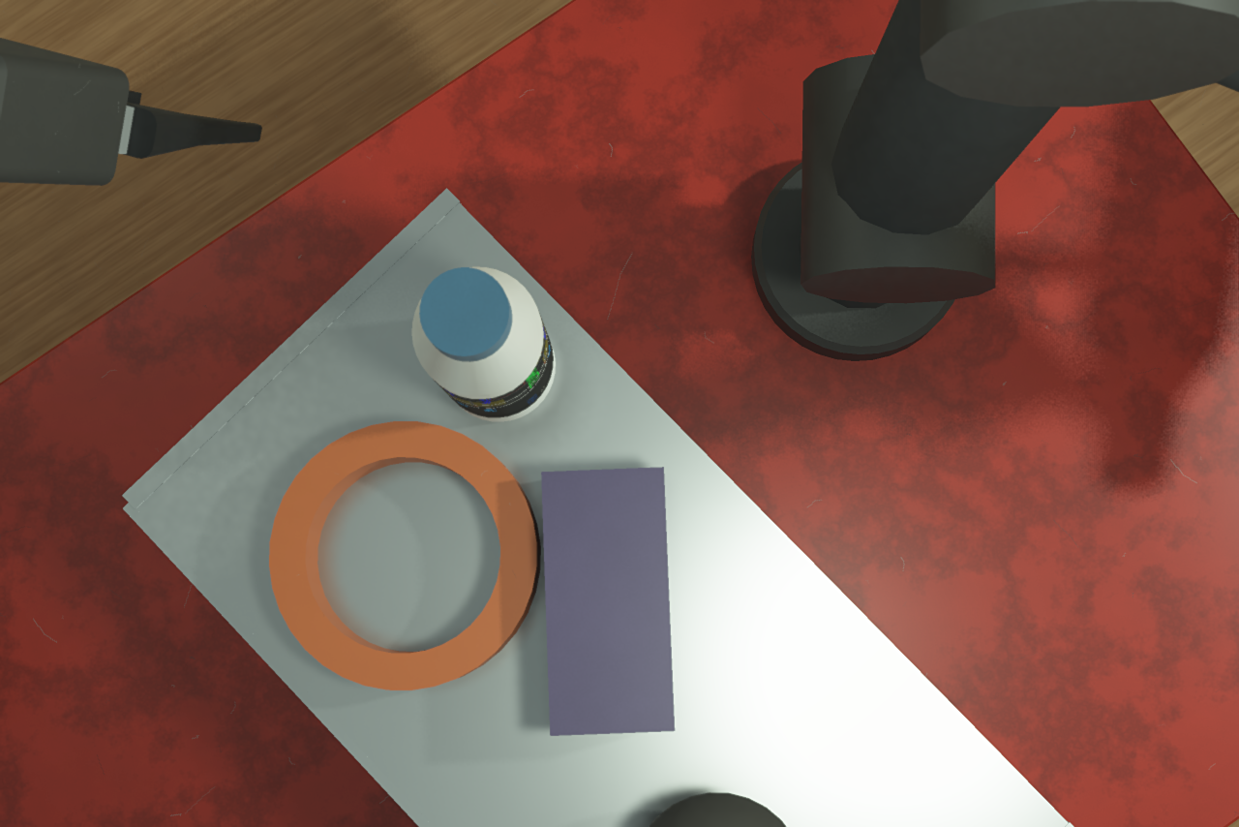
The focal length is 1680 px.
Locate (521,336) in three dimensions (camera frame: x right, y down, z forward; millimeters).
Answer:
(-34, -27, 583)

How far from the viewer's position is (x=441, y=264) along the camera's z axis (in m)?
0.690

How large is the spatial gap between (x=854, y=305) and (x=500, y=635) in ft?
1.272

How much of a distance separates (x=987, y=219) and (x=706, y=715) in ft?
0.932

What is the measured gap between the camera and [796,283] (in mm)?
969

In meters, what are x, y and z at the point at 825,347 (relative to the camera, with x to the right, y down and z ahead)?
(0.118, -0.038, 0.968)

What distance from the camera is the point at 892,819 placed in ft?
2.168

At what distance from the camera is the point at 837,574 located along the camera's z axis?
0.984 m

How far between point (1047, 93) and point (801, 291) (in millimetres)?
459

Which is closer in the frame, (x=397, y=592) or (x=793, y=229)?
(x=397, y=592)

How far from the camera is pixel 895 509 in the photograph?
98.8cm

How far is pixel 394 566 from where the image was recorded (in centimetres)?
67.6

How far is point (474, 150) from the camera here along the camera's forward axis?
3.339ft

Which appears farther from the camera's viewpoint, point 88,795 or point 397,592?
point 88,795

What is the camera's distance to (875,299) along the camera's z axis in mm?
856

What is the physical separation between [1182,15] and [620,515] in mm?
285

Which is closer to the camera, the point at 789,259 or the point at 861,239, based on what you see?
the point at 861,239
